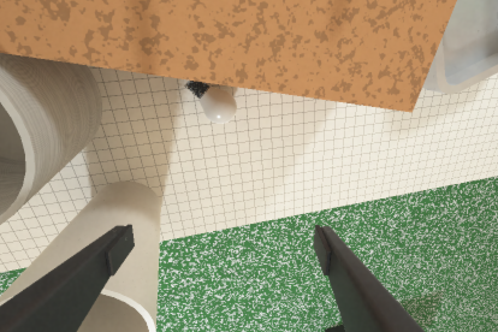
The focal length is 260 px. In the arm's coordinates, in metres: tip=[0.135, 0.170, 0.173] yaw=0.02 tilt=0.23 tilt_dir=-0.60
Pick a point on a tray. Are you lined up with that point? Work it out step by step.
Tray: at (494, 6)
Where the gripper would land: (212, 136)
Error right in the image ≈ 0.224 m
Error up in the image ≈ 0.098 m
Image right, in the arm's axes = (cos(yaw), sin(yaw)) = (cos(0.02), sin(0.02)) = (1.000, 0.020)
Image up, in the arm's axes = (-sin(yaw), cos(yaw)) = (-0.020, 1.000)
Move = error right * image right + error up * image up = 0.224 * (1.000, 0.020) + 0.098 * (-0.020, 1.000) = (0.222, 0.102) m
Goal = tip + move = (0.135, 0.170) + (0.222, 0.102) = (0.357, 0.272) m
Distance to move = sqrt(0.222^2 + 0.102^2) = 0.244 m
Lined up (within 0.02 m)? 0.244 >= 0.02, so no
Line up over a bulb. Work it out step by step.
Bulb: at (214, 101)
Where the gripper would land: (212, 136)
Error right in the image ≈ 0.002 m
Error up in the image ≈ 0.032 m
Image right, in the arm's axes = (cos(yaw), sin(yaw)) = (cos(0.02), sin(0.02)) = (1.000, 0.020)
Image up, in the arm's axes = (-sin(yaw), cos(yaw)) = (-0.020, 1.000)
Move = error right * image right + error up * image up = 0.002 * (1.000, 0.020) + 0.032 * (-0.020, 1.000) = (0.001, 0.032) m
Goal = tip + move = (0.135, 0.170) + (0.001, 0.032) = (0.136, 0.202) m
Distance to move = sqrt(0.001^2 + 0.032^2) = 0.032 m
Lined up to begin with (within 0.02 m)? 0.032 >= 0.02, so no
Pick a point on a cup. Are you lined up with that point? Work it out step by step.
Cup: at (135, 283)
Where the gripper would land: (212, 136)
Error right in the image ≈ -0.042 m
Error up in the image ≈ -0.037 m
Image right, in the arm's axes = (cos(yaw), sin(yaw)) = (cos(0.02), sin(0.02)) = (1.000, 0.020)
Image up, in the arm's axes = (-sin(yaw), cos(yaw)) = (-0.020, 1.000)
Move = error right * image right + error up * image up = -0.042 * (1.000, 0.020) + (-0.037) * (-0.020, 1.000) = (-0.041, -0.038) m
Goal = tip + move = (0.135, 0.170) + (-0.041, -0.038) = (0.094, 0.132) m
Distance to move = sqrt((-0.041)^2 + (-0.038)^2) = 0.056 m
Lined up (within 0.02 m)? 0.056 >= 0.02, so no
